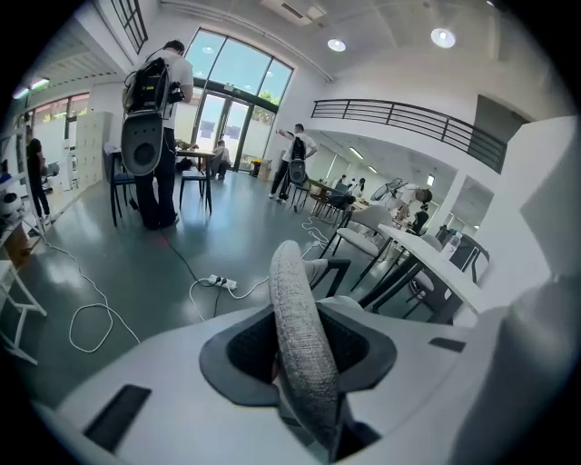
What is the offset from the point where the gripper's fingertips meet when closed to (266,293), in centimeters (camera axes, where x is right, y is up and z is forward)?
(-18.7, -38.7, 81.3)

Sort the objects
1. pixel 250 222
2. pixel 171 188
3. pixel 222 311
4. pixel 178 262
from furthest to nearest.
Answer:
pixel 250 222
pixel 171 188
pixel 178 262
pixel 222 311

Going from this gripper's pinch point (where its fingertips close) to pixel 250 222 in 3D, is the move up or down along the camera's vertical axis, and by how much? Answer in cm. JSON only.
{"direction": "up", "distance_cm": 17.6}

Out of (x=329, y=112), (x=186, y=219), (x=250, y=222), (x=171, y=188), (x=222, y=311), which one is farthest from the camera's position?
(x=329, y=112)

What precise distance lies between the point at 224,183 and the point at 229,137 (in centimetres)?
221.5

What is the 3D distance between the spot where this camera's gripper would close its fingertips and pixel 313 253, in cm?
148.7

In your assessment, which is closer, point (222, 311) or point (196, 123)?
point (222, 311)

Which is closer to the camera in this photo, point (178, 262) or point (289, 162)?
point (178, 262)

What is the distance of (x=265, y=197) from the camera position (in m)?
2.87

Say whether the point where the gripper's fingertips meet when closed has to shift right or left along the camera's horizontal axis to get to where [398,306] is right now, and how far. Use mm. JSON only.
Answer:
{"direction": "right", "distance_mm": 1177}

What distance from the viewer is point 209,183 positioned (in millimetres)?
1425

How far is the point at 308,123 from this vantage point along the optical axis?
4385mm

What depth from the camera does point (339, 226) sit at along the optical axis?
132.1cm

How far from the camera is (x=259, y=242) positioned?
1417mm

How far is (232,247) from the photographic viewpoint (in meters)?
1.22

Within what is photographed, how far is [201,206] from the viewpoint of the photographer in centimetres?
169.4

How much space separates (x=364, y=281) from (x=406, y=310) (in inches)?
24.05

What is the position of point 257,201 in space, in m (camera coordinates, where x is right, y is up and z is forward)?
(-0.648, 0.595, 2.521)

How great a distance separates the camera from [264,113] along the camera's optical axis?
12.567ft

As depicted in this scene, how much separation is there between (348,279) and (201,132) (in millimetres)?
5275

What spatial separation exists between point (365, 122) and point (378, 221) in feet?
11.39

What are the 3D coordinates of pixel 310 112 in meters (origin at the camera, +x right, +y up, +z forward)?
(0.717, 4.672, 4.271)

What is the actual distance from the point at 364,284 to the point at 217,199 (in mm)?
2416

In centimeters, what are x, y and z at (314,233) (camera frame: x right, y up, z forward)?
(34.7, -2.2, 203.8)

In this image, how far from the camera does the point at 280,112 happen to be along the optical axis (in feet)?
12.68

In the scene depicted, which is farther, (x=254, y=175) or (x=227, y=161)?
(x=254, y=175)

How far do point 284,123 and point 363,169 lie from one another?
3624mm
